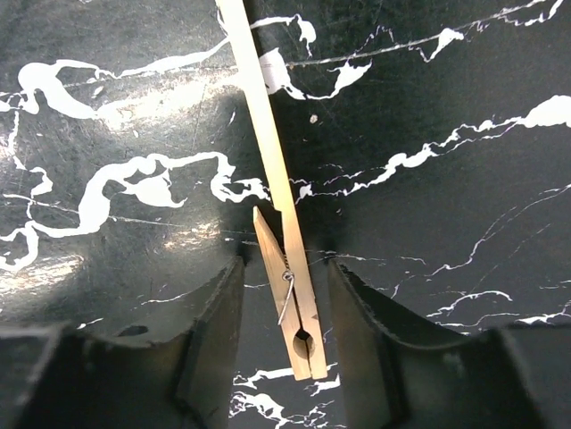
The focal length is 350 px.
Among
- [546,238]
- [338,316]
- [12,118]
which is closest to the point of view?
[338,316]

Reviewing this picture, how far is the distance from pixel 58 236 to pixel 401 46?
15.3 centimetres

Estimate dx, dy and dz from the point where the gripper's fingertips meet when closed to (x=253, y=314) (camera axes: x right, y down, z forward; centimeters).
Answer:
(-1.5, 2.6, 1.8)

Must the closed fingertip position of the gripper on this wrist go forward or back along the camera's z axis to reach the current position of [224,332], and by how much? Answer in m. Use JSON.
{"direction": "back", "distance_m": 0.054}

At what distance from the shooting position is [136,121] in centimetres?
12.6

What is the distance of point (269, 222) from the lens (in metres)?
0.145

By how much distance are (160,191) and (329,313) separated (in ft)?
0.309

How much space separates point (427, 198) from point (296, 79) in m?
0.070

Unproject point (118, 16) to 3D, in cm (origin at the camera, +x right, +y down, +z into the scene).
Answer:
(-5.5, -6.5, 11.1)

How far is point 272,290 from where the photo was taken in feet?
0.479

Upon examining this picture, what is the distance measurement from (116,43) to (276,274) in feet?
0.328

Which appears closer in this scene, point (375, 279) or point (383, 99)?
point (383, 99)

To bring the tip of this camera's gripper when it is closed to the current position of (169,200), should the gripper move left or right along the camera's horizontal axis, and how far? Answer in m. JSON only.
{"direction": "left", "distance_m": 0.046}

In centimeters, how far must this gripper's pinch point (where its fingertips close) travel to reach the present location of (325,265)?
1.9

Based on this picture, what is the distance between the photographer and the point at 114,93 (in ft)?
0.400

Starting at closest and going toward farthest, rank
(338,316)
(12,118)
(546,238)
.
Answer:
1. (338,316)
2. (12,118)
3. (546,238)

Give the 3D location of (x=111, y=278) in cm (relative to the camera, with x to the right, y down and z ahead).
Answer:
(-8.0, 2.7, 15.7)

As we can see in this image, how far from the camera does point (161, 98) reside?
123 mm

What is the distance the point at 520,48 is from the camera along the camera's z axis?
0.385 ft

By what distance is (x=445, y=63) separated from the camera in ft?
0.391

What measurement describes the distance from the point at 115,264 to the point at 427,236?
13.7 centimetres

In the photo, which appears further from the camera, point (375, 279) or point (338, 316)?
point (375, 279)

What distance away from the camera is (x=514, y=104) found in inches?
4.94

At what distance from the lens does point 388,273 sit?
157 mm

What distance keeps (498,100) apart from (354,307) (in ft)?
0.310

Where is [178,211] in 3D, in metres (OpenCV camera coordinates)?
(-0.045, -0.003, 0.142)

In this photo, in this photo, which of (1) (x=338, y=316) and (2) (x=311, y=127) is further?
(2) (x=311, y=127)
